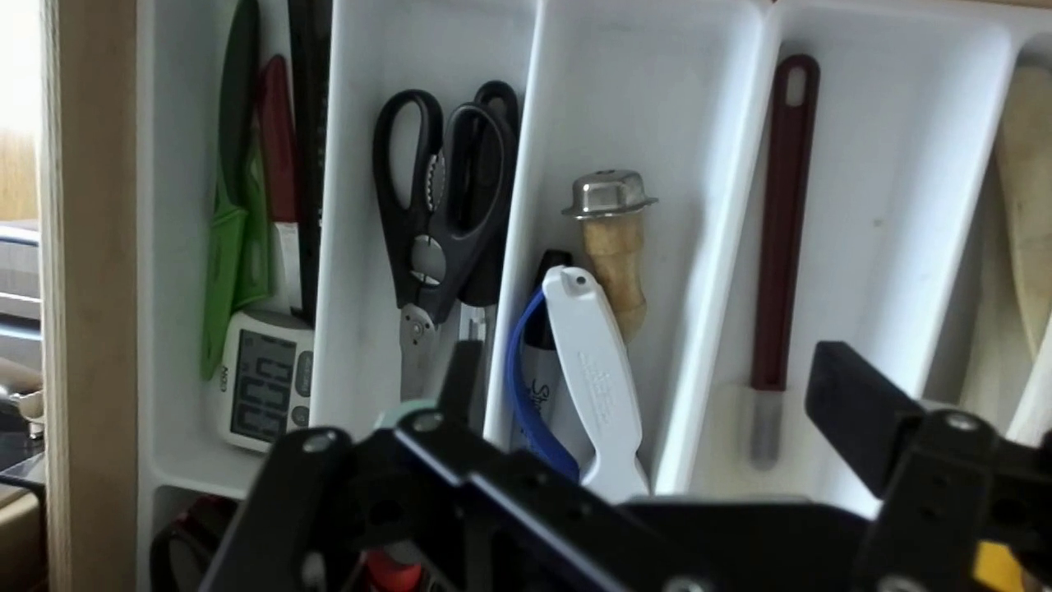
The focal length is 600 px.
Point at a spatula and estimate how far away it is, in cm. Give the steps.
Pixel: (778, 271)
Endpoints: (764, 467), (797, 55)
Apparent size = sqrt((797 - 764)^2 + (467 - 55)^2) = 413 px
Real size ≈ 20.9 cm
Depth = focal length * real size / apparent size = 600 * 20.9 / 413 = 30.4 cm
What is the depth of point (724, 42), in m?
0.283
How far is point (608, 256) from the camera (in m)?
0.285
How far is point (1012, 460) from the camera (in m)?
0.111
